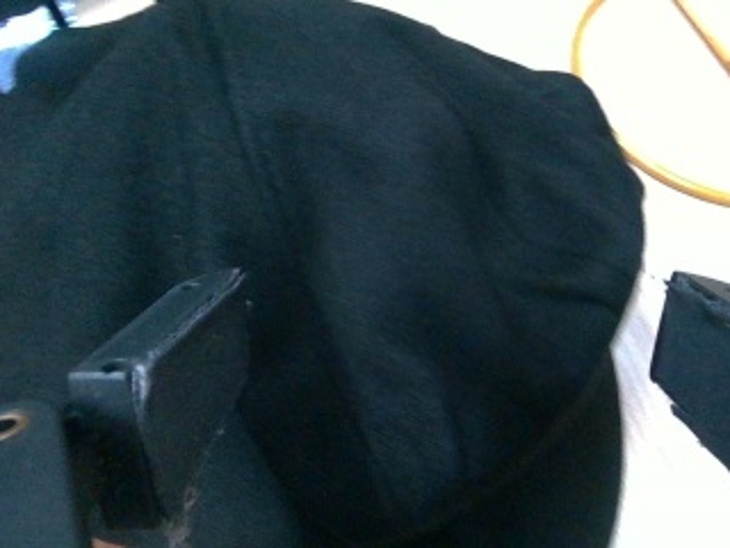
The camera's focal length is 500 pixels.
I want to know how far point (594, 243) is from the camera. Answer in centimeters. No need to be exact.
approximately 14 cm
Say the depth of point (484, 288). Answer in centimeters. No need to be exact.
approximately 13 cm
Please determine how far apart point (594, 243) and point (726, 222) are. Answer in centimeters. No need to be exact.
approximately 12 cm
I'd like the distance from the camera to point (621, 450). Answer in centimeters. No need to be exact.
approximately 17 cm
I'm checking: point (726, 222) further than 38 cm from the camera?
no
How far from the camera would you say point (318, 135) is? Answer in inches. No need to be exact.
approximately 6 in
